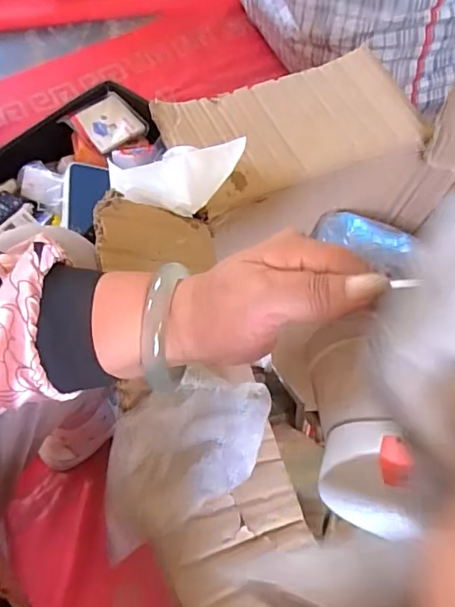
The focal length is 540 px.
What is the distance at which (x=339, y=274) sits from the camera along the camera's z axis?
26.5cm

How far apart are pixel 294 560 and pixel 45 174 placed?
704mm

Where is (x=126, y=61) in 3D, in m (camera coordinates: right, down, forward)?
(-0.232, -0.549, 1.171)

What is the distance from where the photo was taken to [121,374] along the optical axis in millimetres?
319

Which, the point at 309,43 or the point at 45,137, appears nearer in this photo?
the point at 45,137

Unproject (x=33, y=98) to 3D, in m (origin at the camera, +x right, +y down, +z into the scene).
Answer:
(-0.413, -0.433, 1.077)

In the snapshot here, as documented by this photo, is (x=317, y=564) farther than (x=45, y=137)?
No

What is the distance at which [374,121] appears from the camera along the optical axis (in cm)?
63.6

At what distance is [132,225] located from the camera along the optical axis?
44.3cm

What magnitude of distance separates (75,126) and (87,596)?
27.63 inches

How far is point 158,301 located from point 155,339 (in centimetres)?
2.2

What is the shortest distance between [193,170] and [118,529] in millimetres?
327

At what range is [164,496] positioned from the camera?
1.148 ft

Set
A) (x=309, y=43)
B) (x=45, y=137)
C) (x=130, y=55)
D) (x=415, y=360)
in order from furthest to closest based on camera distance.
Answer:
1. (x=130, y=55)
2. (x=309, y=43)
3. (x=45, y=137)
4. (x=415, y=360)

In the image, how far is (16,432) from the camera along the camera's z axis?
1.328 feet

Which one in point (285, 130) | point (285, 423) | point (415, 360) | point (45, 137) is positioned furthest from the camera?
point (45, 137)

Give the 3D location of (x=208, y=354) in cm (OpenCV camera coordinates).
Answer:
(-1.1, 2.6, 28.5)

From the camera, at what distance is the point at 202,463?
1.218 ft

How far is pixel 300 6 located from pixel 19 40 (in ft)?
2.18

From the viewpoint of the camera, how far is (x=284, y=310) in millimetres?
255

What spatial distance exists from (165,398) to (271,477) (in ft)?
0.41

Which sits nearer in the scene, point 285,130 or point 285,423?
point 285,130

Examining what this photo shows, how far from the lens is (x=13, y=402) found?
31.4 cm
